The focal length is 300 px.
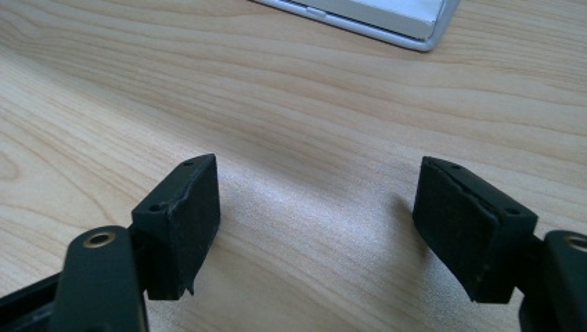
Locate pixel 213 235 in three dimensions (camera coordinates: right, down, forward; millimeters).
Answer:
(-25, 23, 97)

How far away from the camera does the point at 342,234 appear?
0.334 ft

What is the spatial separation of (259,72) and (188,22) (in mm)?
51

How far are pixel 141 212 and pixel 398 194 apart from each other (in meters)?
0.084

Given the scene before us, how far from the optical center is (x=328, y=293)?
0.093 meters

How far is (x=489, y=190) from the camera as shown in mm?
70

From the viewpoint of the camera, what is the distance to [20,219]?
4.08 inches

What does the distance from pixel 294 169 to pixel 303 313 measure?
0.049m

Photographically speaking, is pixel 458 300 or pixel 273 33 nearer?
pixel 458 300

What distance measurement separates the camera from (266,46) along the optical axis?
0.475ft

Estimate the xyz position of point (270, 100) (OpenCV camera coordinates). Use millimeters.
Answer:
(-10, -28, 129)

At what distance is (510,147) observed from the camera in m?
0.119

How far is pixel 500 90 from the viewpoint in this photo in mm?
133

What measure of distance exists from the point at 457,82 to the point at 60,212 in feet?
0.550

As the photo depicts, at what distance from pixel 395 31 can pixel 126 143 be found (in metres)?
0.128

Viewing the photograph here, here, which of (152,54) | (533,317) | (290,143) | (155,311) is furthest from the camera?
(152,54)

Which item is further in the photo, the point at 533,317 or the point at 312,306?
the point at 312,306

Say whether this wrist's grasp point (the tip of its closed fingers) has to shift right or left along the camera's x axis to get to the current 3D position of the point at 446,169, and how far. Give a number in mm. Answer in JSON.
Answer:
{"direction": "right", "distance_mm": 32}

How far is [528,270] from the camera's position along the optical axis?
6.1 cm

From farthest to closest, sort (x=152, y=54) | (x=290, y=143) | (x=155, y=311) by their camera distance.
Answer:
1. (x=152, y=54)
2. (x=290, y=143)
3. (x=155, y=311)

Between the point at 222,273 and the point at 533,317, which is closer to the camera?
the point at 533,317

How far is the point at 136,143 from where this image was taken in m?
0.119

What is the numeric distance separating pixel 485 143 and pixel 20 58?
210mm

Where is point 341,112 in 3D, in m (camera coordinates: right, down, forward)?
(0.020, -0.022, 0.126)

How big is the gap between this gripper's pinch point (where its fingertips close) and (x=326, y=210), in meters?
0.012

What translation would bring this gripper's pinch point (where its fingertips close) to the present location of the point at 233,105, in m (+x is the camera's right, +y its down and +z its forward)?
(-0.034, -0.032, 0.015)

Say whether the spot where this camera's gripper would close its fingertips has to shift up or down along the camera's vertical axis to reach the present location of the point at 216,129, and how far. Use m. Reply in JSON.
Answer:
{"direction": "up", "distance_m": 0.021}
